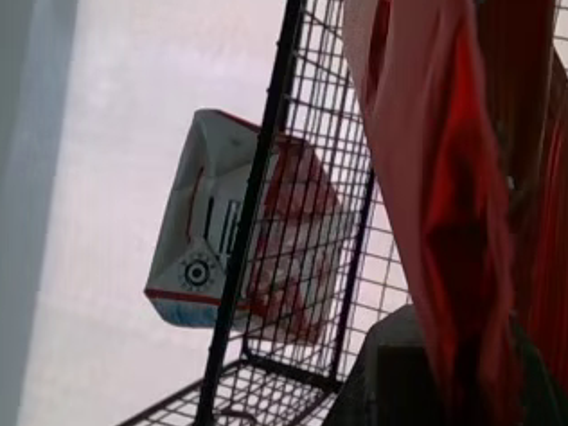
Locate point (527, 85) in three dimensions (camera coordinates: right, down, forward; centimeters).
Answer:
(2.3, -1.2, 6.6)

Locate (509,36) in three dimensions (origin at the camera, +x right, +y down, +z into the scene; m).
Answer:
(0.021, -0.016, 0.064)

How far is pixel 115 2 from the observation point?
0.765 meters

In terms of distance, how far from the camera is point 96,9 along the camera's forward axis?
30.54 inches

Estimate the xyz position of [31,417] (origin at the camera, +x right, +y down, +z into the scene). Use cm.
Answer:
(-29.4, 24.1, 84.7)

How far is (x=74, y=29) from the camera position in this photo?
0.788 meters

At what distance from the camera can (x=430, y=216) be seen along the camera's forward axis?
0.071m

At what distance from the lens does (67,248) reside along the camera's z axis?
81.1 centimetres

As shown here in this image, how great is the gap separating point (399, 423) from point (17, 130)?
82.3cm

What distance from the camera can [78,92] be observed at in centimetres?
79.2

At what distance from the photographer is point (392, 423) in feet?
0.225

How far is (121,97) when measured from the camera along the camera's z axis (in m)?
0.772

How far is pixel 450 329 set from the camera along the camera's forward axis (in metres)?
0.069
